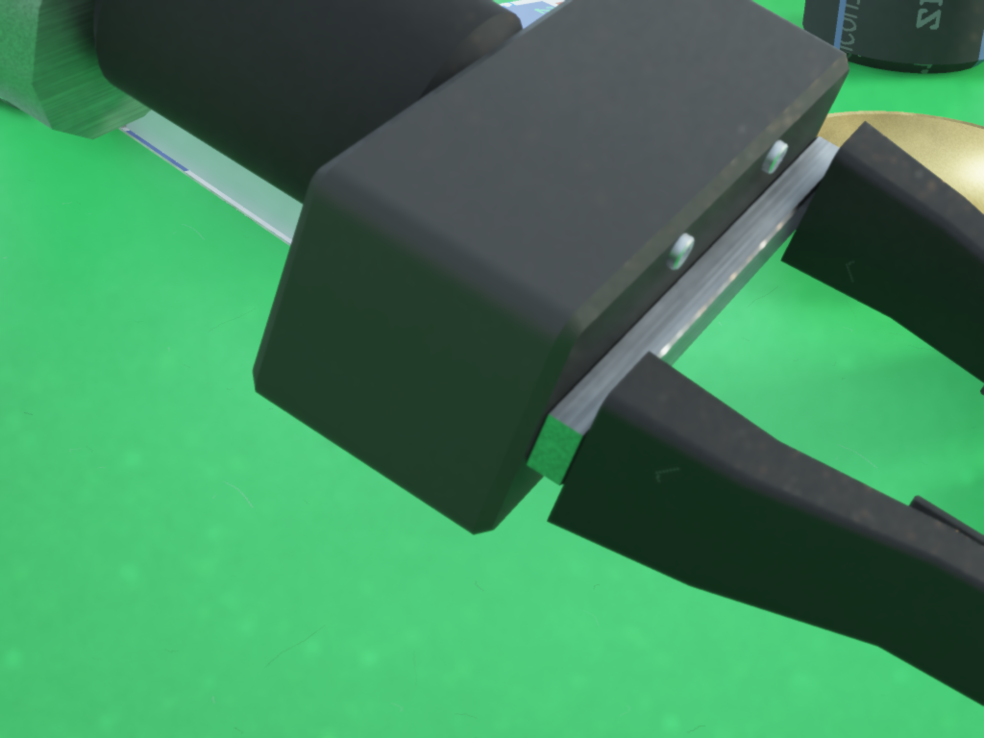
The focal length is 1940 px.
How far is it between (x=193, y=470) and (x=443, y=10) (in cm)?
25.7

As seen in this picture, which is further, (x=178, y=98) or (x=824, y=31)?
(x=824, y=31)

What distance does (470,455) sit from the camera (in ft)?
0.807

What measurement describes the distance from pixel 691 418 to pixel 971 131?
49.6 centimetres

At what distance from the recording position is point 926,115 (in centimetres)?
70.9

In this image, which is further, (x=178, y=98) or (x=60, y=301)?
(x=60, y=301)

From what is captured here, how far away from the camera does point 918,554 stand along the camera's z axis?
0.774ft

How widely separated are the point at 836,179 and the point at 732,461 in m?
0.079

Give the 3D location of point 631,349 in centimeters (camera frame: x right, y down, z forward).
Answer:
(1.8, -0.3, 25.5)

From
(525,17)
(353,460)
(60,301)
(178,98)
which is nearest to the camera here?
(178,98)

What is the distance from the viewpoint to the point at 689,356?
582 mm

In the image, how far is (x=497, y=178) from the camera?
24.8 centimetres

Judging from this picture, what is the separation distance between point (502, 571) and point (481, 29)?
222 mm

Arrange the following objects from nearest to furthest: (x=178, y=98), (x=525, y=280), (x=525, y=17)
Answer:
(x=525, y=280)
(x=178, y=98)
(x=525, y=17)

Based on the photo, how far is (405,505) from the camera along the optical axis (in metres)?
0.498

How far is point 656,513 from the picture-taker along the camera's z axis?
0.790 ft

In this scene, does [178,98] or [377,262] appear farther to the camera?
[178,98]

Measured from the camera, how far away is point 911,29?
0.817 metres

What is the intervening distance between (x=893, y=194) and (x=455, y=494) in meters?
0.090

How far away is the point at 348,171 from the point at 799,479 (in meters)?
0.067

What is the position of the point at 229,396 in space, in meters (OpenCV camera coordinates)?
(-0.074, 0.008, 0.545)

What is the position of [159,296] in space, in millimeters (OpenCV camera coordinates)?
(-103, -22, 600)

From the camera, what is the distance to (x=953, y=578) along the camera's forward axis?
0.774 feet
